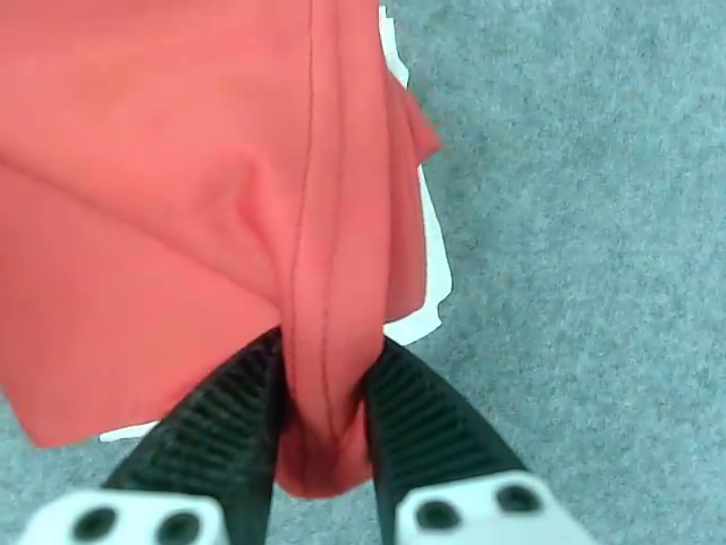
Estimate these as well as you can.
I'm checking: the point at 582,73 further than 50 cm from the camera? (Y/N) N.
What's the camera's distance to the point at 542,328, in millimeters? I'd estimate 248 mm.
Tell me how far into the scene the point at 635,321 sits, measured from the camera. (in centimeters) Looks like 25.5 cm.
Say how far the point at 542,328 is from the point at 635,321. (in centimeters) It comes to 4.8 cm.
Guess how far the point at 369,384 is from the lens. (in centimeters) Maybe 11.1 cm.
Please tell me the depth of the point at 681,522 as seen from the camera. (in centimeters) Estimated at 27.2 cm.
